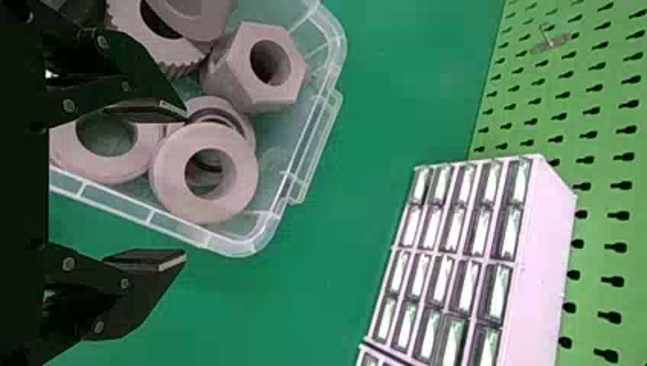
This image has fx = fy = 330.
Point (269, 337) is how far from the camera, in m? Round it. The distance between the lens and point (269, 337) is 0.46 meters.
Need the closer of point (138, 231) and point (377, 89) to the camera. Out of point (138, 231) and point (377, 89), closest to the camera is point (138, 231).
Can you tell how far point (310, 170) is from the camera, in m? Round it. Seen from the camera, point (310, 170) lies at a depth of 0.34 meters.
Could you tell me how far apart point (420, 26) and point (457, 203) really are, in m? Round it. The Euclidean distance from point (420, 26) to point (457, 203) measures 0.39 meters.
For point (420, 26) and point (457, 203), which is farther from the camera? Seen from the camera, of point (420, 26) and point (457, 203) the further one is point (420, 26).
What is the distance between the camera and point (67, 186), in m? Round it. In camera coordinates, point (67, 186) has a depth of 0.22 meters.
